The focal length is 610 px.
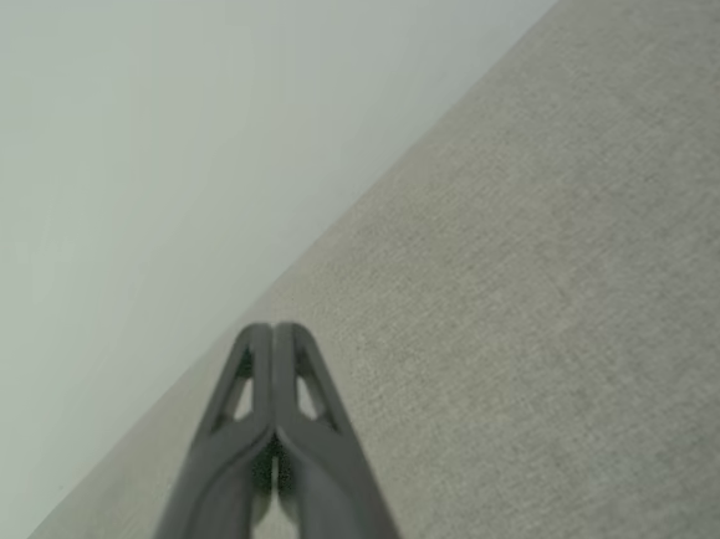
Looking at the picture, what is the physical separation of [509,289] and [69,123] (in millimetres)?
507

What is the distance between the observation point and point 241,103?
60.4cm

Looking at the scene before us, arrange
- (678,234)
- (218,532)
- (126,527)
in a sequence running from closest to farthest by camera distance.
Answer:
(218,532) < (678,234) < (126,527)

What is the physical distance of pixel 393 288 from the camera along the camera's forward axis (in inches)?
12.94

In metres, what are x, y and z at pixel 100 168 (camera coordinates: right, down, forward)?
(-0.274, -0.109, 0.617)

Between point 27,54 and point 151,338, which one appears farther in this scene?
point 151,338

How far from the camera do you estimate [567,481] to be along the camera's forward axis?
19.5cm

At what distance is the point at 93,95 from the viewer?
578mm

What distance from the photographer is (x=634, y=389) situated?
19.8 cm

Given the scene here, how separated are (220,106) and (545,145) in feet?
1.267

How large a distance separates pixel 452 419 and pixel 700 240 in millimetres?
104

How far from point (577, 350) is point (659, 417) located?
0.038m

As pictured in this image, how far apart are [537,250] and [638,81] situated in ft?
0.290

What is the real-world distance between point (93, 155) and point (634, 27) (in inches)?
19.78

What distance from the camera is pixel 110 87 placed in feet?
1.897

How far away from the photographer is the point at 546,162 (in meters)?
0.297

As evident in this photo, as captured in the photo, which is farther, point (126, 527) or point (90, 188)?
point (90, 188)

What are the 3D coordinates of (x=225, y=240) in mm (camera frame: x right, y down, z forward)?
(-152, -34, 678)

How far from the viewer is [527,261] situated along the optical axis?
264 mm

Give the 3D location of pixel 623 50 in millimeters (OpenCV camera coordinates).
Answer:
(120, -101, 306)

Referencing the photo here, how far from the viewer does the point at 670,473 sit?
0.176 metres

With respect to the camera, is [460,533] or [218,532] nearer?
[218,532]

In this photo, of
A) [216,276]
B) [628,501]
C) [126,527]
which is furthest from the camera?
[216,276]
